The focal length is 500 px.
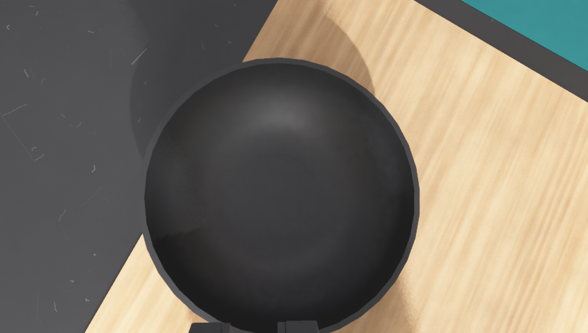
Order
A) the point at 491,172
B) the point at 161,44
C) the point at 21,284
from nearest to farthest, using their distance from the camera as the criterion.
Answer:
the point at 21,284, the point at 161,44, the point at 491,172

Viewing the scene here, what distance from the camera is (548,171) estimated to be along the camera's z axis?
0.319 m

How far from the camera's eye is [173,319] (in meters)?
0.271

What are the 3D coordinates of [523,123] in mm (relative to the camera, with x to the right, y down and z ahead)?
(148, -28, 321)

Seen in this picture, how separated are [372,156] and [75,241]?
16.9 centimetres

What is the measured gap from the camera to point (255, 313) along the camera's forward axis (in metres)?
0.253

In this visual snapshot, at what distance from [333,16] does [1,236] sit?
0.228m

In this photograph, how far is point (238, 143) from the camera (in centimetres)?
28.5

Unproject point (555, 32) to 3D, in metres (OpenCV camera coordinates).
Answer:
(0.757, -0.386, 1.438)

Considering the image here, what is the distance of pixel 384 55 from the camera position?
31.2 centimetres

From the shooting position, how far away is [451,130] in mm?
312

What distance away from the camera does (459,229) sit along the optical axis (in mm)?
304

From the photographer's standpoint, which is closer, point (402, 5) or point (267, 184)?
point (267, 184)

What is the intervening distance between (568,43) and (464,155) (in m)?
1.368

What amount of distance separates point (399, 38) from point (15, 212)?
0.807ft

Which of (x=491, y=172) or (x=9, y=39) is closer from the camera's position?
(x=9, y=39)

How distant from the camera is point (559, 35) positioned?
143.9 cm
